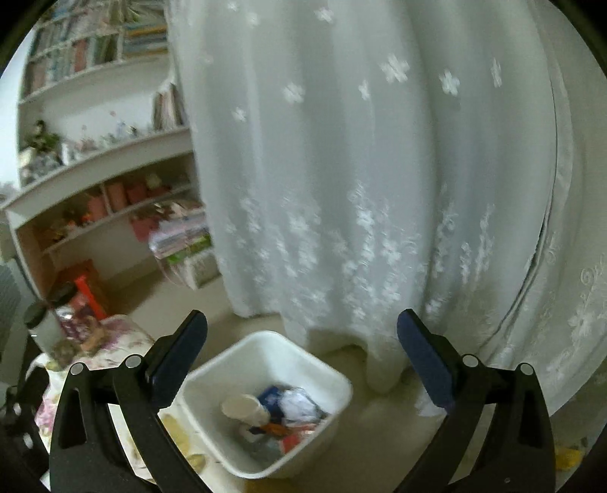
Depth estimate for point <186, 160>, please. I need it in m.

1.077 meters

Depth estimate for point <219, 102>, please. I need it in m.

0.497 meters

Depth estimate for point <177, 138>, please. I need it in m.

0.819 meters

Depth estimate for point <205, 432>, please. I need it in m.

0.237 meters

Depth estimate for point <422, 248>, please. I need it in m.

0.289 meters

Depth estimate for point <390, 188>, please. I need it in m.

0.288 meters

